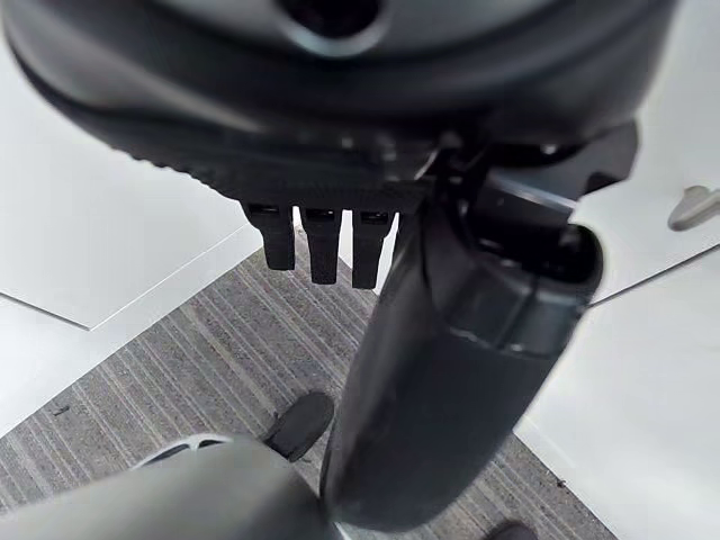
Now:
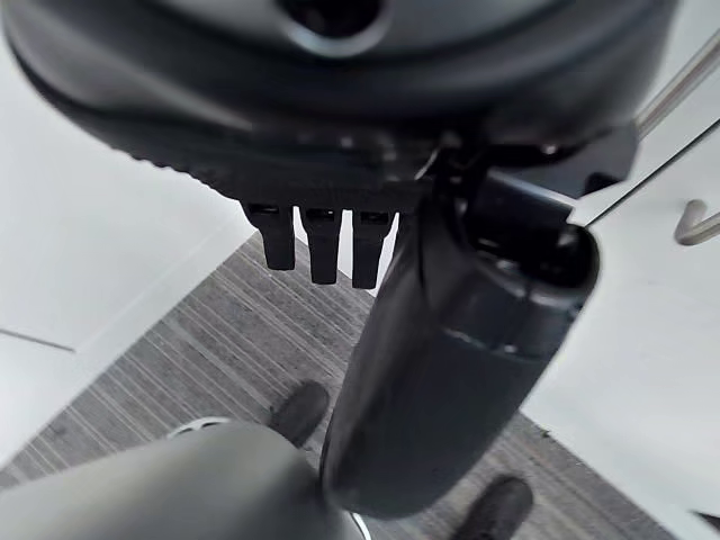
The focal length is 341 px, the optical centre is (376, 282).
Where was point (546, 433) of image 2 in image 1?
[561, 483]
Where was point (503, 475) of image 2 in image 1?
[509, 521]
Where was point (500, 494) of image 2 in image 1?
[502, 538]
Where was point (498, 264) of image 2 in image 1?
on the gripper
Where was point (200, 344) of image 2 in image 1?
[213, 338]
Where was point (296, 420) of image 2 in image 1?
[298, 429]
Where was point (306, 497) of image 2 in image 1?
on the gripper
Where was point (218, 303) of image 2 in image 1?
[237, 298]
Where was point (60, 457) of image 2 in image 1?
[60, 434]
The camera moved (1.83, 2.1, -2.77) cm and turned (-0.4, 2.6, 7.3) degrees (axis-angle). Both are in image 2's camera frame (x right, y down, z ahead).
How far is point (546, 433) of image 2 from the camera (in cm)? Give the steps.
Same point in image 1: (561, 483)
Lens distortion: small
Without the rotation = (561, 483) rotated by (0.4, -2.6, -7.3) degrees = (564, 452)
Disparity in y = 452 - 433 = 19 px
Pixels from centre = 452 - 282 = 170 px
Depth = (focal length · move down - pixels from centre · move ahead) / disparity = (341 · 2.1 - 170 · (-2.77)) / 19 = (716.1 - (-470.9)) / 19 = 1187 / 19 = 62.5 cm
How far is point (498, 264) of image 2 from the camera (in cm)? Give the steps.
Same point in image 1: it moves with the camera, so can't triangulate
Estimated depth ≈ 5.1 cm
